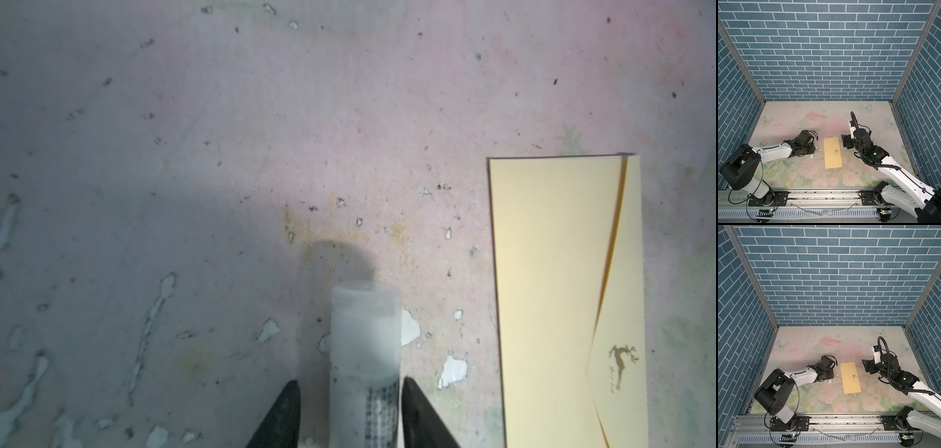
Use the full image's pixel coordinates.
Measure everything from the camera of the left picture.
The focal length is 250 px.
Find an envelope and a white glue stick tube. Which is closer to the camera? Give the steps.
Envelope: at (561, 290), depth ≈ 13.5 cm
White glue stick tube: at (363, 340), depth ≈ 8.2 cm
Depths: 8.2 < 13.5
Closer to the camera: white glue stick tube
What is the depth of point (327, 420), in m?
0.102
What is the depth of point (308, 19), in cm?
9.7
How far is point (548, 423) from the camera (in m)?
0.135
